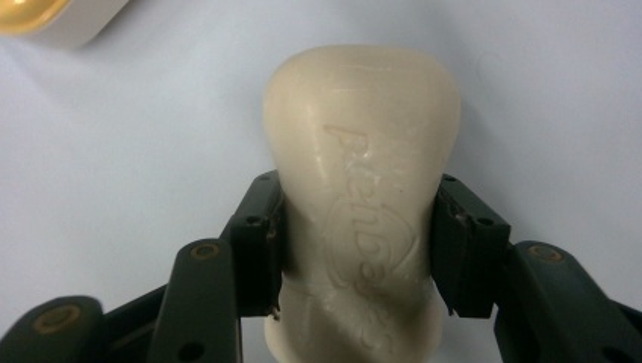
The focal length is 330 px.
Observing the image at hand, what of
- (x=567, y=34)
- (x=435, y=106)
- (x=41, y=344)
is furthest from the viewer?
(x=567, y=34)

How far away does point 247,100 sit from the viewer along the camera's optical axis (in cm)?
13.5

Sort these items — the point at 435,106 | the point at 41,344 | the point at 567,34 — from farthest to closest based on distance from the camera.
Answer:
the point at 567,34 > the point at 435,106 > the point at 41,344

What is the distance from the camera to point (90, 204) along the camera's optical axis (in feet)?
0.47

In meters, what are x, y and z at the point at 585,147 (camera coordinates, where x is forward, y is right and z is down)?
(0.132, 0.108, -0.014)

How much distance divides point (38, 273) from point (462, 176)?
19.0cm

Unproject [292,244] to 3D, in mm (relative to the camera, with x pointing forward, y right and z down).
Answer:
(77, -6, 14)

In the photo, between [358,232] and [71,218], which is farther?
[71,218]

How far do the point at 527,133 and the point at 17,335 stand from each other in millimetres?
160

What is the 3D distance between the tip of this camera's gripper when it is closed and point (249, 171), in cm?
4.8

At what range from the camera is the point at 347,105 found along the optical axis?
6.6 cm

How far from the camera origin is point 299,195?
7.3cm

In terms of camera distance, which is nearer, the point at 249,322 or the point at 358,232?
the point at 358,232

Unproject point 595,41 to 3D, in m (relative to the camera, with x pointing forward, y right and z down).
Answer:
(0.129, 0.109, -0.056)

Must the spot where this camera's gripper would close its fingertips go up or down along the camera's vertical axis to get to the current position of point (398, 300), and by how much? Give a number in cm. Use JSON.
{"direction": "down", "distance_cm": 1.8}

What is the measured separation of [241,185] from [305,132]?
0.08m

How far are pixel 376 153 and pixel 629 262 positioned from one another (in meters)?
0.14

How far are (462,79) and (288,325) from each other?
11.3 cm

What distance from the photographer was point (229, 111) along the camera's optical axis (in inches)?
5.36

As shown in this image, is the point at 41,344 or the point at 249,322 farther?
the point at 249,322

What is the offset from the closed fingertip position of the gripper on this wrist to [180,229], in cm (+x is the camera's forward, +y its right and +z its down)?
(2.9, -6.9, 1.2)

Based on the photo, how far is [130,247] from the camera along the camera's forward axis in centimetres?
14.3

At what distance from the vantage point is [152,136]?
138 millimetres

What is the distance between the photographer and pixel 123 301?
14.6 centimetres

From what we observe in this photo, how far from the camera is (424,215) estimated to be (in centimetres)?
7.4

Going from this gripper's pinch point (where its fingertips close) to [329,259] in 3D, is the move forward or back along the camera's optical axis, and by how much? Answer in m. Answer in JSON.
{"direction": "back", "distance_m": 0.040}
